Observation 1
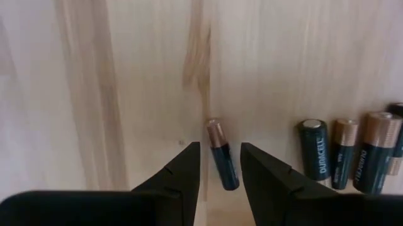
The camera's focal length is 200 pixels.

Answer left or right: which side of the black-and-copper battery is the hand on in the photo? left
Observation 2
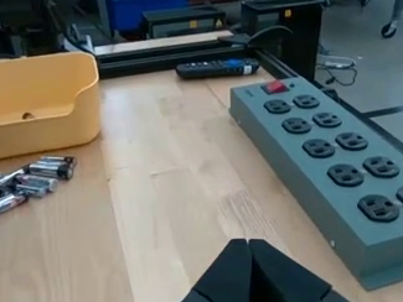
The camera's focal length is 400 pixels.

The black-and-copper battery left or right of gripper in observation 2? left
